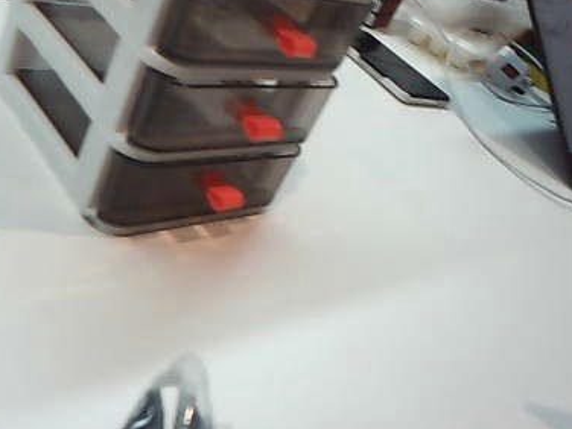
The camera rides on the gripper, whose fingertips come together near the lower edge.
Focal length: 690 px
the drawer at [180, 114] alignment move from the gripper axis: left 0.022 m, down 0.075 m
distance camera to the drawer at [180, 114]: 0.345 m
